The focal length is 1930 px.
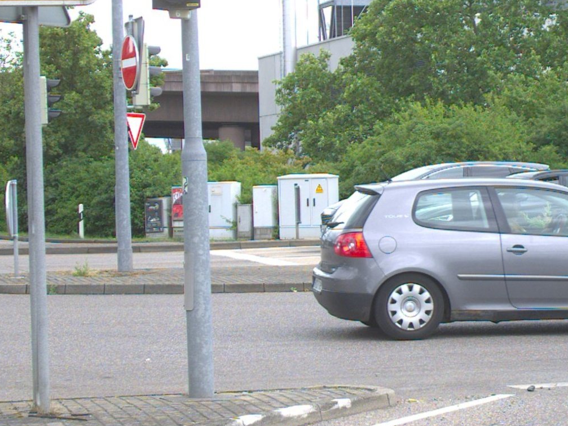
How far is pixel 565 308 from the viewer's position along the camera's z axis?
57.1 feet

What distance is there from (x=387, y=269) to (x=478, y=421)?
536 cm

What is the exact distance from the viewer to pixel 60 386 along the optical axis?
1428 cm

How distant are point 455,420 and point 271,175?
4211cm

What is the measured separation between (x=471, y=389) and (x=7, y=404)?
10.8 ft

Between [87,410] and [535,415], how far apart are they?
2829 millimetres

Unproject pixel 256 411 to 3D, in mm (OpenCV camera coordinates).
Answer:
(-167, 1182, 11640)

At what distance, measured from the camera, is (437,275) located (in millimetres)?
17232

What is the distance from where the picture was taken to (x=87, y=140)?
58.5 m

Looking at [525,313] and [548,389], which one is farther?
[525,313]

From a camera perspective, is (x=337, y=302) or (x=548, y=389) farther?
(x=337, y=302)

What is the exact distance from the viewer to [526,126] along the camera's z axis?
53.1 m

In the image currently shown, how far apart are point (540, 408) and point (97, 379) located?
3765 mm

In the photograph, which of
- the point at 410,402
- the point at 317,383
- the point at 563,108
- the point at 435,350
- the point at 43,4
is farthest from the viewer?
the point at 563,108

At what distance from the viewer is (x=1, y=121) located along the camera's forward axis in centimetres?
6385

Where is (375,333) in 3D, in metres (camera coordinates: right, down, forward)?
(0.81, 1.06, 17.18)

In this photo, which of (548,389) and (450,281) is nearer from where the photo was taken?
(548,389)

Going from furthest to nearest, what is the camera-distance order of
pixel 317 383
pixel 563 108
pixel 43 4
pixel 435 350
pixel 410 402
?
pixel 563 108, pixel 435 350, pixel 317 383, pixel 410 402, pixel 43 4

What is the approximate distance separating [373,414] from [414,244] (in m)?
5.42

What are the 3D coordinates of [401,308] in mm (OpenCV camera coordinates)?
(1045, 845, 17227)

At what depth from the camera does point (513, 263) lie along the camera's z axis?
56.8ft

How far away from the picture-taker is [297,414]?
1139 centimetres

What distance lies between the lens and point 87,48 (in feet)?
197
